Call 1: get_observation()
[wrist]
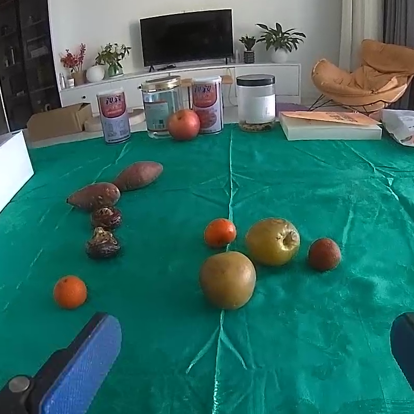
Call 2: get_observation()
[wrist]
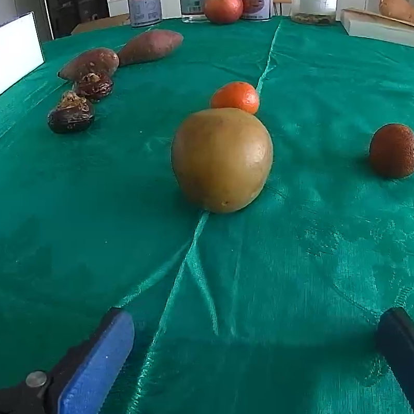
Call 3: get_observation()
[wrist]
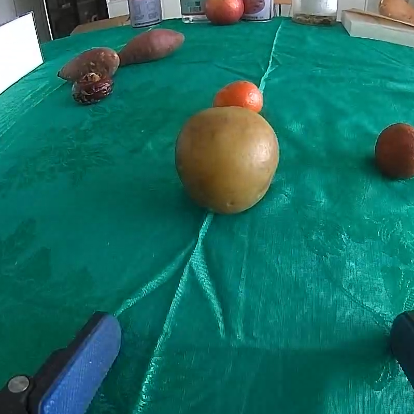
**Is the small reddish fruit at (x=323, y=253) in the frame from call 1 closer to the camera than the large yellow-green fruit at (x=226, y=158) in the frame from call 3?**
No

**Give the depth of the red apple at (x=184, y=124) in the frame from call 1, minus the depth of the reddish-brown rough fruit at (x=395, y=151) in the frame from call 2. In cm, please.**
44.0 cm

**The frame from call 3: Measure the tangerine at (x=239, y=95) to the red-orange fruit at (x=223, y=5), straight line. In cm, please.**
34.9 cm

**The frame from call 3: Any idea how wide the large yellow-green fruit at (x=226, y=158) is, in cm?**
4.3 cm

